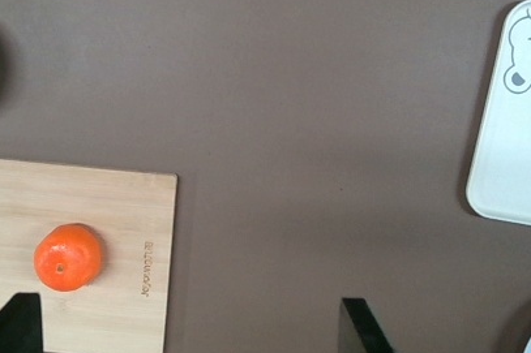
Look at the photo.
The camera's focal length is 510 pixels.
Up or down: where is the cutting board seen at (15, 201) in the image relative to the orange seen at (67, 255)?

Up

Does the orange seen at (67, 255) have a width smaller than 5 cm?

No

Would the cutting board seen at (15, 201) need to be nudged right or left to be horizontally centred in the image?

Right

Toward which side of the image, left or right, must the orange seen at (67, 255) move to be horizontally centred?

Right

